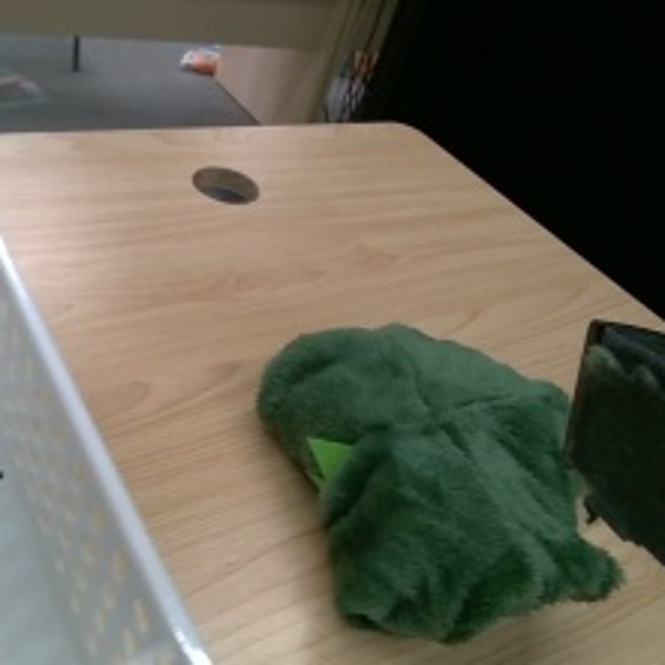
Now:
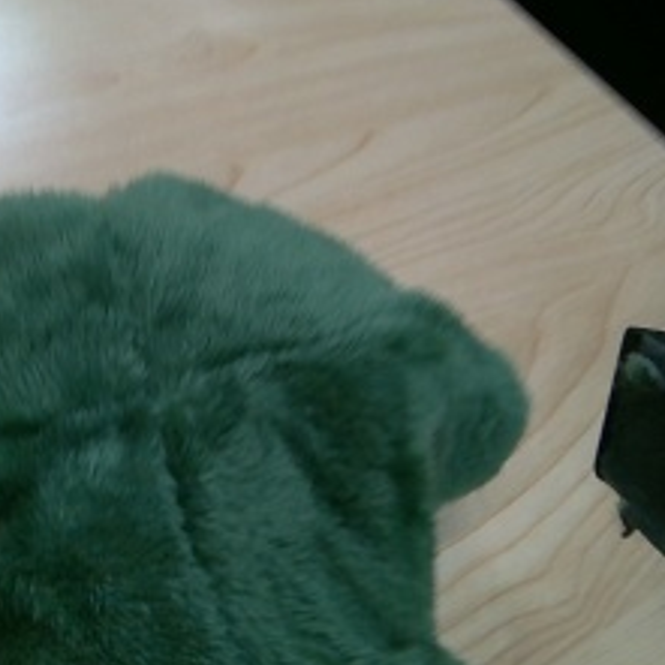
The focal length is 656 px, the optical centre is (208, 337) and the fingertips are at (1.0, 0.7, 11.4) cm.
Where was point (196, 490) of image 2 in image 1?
[468, 454]
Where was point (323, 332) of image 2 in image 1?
[510, 393]
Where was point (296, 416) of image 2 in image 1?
[503, 430]
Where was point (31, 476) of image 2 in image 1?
[389, 448]
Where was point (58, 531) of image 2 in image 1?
[411, 468]
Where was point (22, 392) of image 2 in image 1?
[374, 414]
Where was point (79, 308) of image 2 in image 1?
[392, 379]
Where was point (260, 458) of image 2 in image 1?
[490, 445]
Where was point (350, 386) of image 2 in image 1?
[528, 416]
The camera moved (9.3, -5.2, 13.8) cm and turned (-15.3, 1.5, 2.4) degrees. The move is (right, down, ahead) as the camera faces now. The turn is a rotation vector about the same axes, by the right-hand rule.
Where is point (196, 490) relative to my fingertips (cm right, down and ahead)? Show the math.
Match in image 1: (468, 454)
Lens distortion: small
Without the rotation = (468, 454) rotated by (15.3, -1.5, -2.4) degrees = (447, 267)
Parallax in x = 447 - 196 = 251 px
Pixels from centre = 447 - 208 = 239 px
Depth = (focal length × move right - pixels from centre × move ahead) / parallax = (656 × 9.3 - 239 × 13.8) / 251 = (6100.8 - 3298.2) / 251 = 2802.6 / 251 = 11.2 cm
Right of the camera = (x - centre x) × depth / focal length = (196 - 208) × 11.2 / 656 = -0.2 cm
Down from the camera = (y - centre y) × depth / focal length = (490 - 337) × 11.2 / 656 = 2.6 cm
Offset = (right, down, depth) - fingertips = (-0.2, 2.6, 11.2) - (1.0, 0.7, 11.4) = (-1.2, 1.9, -0.2) cm
Between the fingers? maybe
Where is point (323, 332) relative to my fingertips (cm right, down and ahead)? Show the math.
Match in image 1: (510, 393)
Lens distortion: small
Without the rotation = (510, 393) rotated by (15.3, -1.5, -2.4) degrees = (492, 204)
Parallax in x = 492 - 323 = 169 px
Pixels from centre = 492 - 208 = 284 px
Depth = (focal length × move right - pixels from centre × move ahead) / parallax = (656 × 9.3 - 284 × 13.8) / 169 = (6100.8 - 3919.2) / 169 = 2181.6 / 169 = 12.9 cm
Right of the camera = (x - centre x) × depth / focal length = (323 - 208) × 12.9 / 656 = 2.3 cm
Down from the camera = (y - centre y) × depth / focal length = (332 - 337) × 12.9 / 656 = -0.1 cm
Offset = (right, down, depth) - fingertips = (2.3, -0.1, 12.9) - (1.0, 0.7, 11.4) = (1.3, -0.8, 1.5) cm
Between the fingers? no
